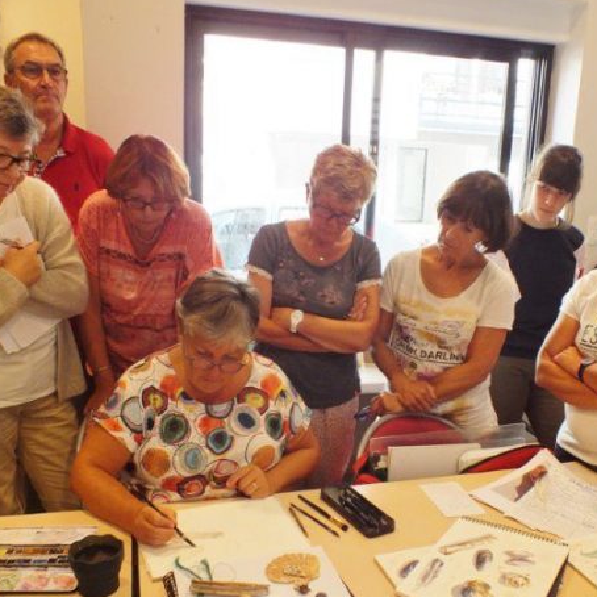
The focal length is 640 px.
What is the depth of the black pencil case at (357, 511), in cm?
148.5
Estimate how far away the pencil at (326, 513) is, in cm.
147.8
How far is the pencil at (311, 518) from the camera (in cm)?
145.4
